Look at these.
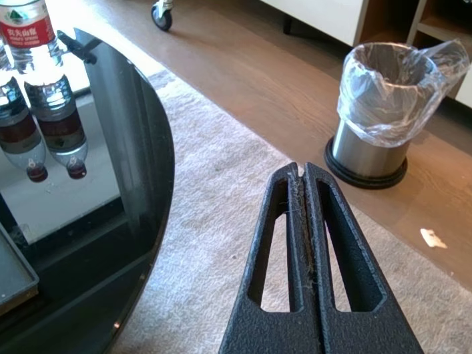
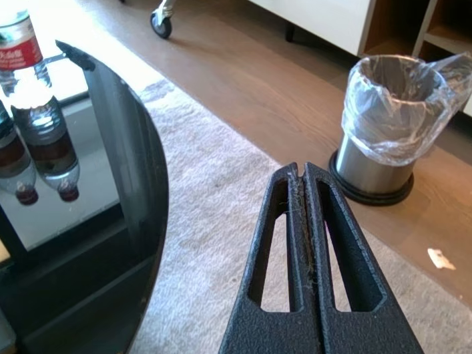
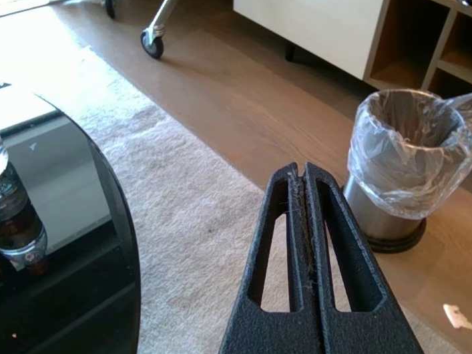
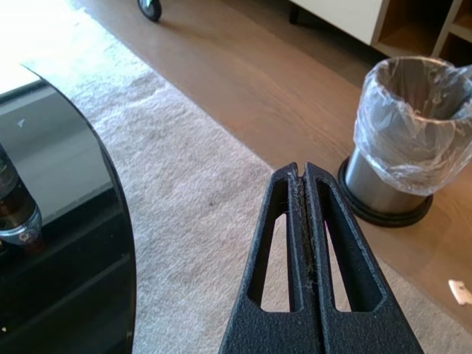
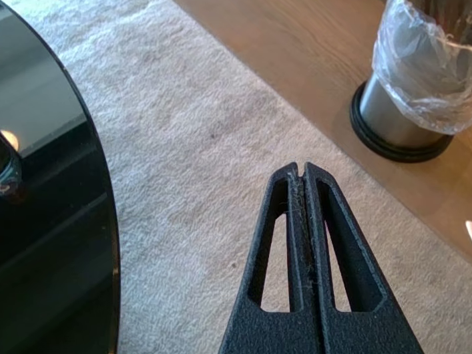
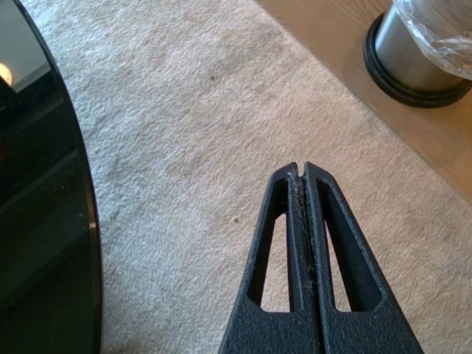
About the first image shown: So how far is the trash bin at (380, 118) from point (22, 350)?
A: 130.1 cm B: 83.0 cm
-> B
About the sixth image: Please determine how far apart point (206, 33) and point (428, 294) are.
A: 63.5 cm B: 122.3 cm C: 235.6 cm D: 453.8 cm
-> A
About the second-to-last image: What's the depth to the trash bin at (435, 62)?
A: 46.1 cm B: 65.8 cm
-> B
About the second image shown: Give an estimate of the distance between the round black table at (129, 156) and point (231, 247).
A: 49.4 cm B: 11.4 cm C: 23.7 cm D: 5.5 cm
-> A
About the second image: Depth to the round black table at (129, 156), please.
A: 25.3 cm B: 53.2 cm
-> B
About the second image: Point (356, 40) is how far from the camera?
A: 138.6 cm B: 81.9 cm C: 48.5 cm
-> A
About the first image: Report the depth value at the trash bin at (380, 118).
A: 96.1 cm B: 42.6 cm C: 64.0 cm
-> A
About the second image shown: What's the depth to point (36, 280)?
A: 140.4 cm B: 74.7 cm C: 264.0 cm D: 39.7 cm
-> D
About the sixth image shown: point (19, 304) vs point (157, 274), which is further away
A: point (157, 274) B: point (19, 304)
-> A
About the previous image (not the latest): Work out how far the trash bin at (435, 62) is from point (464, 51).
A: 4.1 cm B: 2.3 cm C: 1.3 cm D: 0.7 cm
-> A
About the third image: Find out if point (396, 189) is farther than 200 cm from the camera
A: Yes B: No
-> B
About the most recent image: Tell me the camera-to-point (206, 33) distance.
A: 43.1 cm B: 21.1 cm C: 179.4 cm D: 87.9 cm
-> D
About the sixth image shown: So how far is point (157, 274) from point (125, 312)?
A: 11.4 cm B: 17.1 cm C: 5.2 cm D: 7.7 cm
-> D
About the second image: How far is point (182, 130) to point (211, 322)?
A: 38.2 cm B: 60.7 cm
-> B
